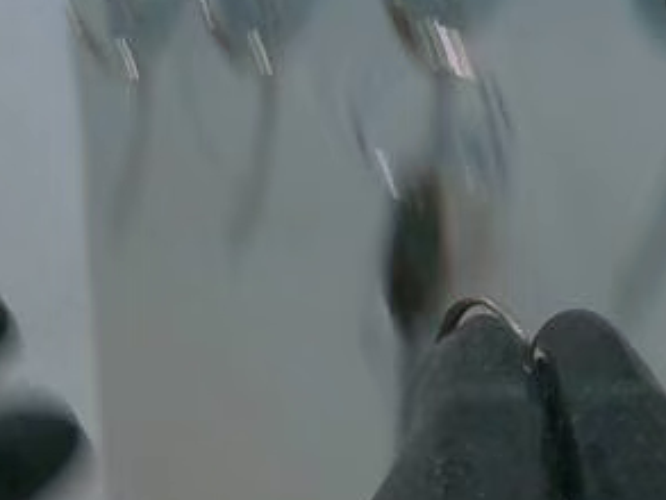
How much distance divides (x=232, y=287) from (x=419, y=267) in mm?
68

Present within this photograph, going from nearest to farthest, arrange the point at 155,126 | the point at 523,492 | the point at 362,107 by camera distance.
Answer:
the point at 523,492
the point at 362,107
the point at 155,126

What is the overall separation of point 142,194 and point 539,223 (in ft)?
0.445

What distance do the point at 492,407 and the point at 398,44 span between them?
0.392 feet

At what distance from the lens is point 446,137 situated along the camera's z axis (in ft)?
0.566

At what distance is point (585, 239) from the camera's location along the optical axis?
15.1 centimetres

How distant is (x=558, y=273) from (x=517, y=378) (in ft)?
0.271

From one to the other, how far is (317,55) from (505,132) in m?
0.054

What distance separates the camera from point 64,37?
28.5 cm

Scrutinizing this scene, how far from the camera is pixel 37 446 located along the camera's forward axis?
0.146 m

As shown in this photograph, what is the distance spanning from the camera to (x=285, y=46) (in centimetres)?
20.6

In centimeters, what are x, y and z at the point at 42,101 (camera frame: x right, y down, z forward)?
(-8.9, -4.6, 30.3)

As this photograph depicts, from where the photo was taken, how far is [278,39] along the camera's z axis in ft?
0.681

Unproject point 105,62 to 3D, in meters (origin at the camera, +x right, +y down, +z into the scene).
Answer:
(-0.061, -0.051, 0.267)

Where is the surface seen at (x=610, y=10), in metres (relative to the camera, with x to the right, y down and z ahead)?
(0.044, -0.038, 0.143)

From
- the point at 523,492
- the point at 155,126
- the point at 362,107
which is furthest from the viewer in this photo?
the point at 155,126

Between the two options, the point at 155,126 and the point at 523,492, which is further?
the point at 155,126

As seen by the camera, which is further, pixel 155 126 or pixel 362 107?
pixel 155 126

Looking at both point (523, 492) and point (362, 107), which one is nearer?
point (523, 492)

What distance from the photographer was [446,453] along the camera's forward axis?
0.067m

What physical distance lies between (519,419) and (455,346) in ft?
0.049

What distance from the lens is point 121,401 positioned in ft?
0.942

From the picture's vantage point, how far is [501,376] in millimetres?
76
